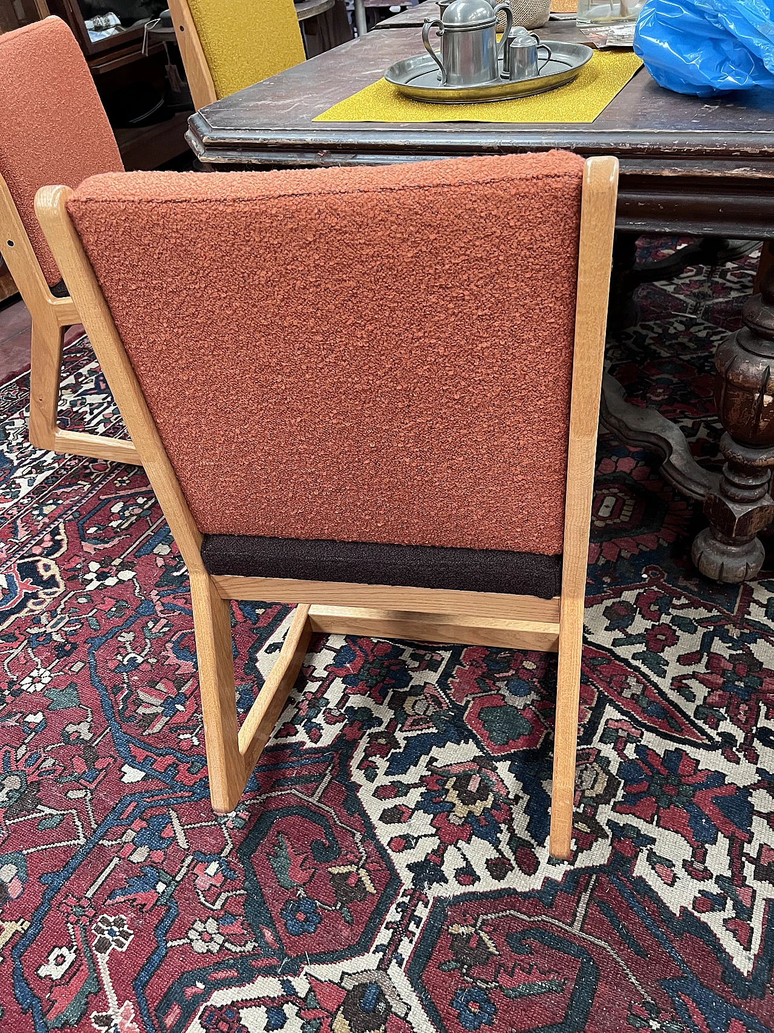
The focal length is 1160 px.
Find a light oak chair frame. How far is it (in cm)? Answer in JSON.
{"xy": [350, 596], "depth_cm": 144.9}
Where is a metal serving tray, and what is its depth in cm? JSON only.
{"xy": [504, 89], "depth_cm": 168.8}
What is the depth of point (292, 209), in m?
1.077
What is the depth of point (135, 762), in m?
1.741
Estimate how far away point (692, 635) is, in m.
1.828
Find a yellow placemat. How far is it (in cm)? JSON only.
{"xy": [518, 109], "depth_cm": 162.6}
